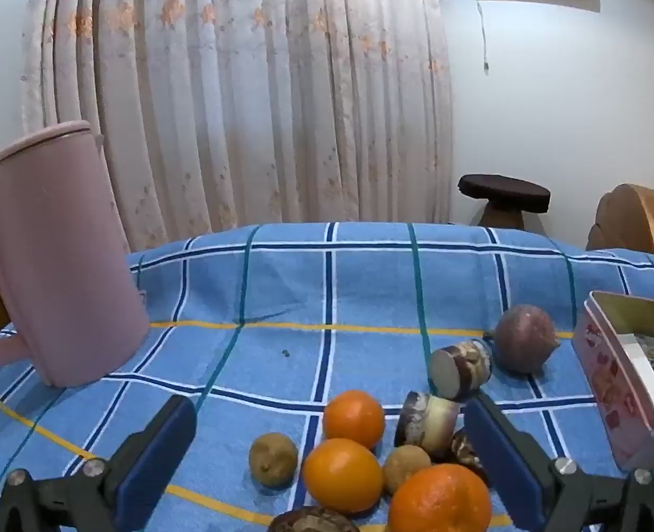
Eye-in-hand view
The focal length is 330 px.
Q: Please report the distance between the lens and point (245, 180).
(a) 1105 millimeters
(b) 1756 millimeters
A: (a) 1105 millimeters
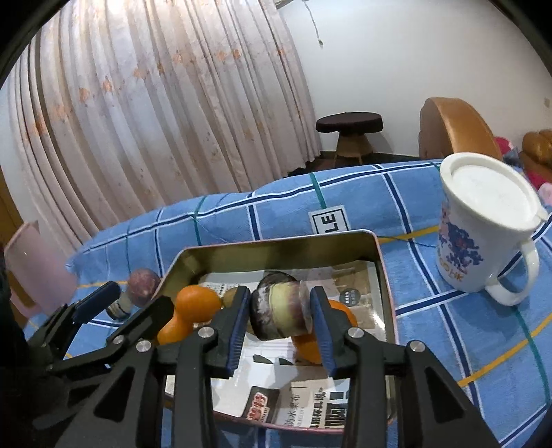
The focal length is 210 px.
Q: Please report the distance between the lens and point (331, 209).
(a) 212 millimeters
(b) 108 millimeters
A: (a) 212 millimeters
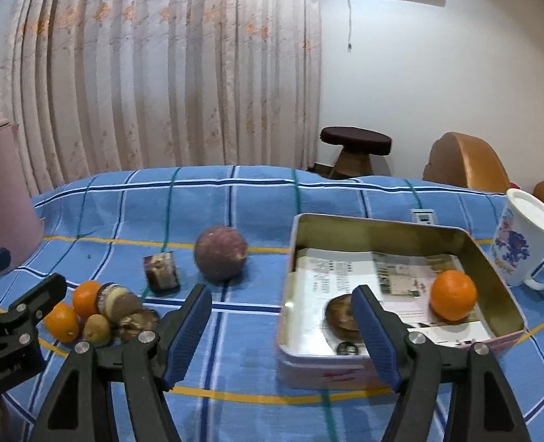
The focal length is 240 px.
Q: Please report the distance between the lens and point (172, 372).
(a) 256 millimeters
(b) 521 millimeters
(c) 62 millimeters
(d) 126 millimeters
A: (c) 62 millimeters
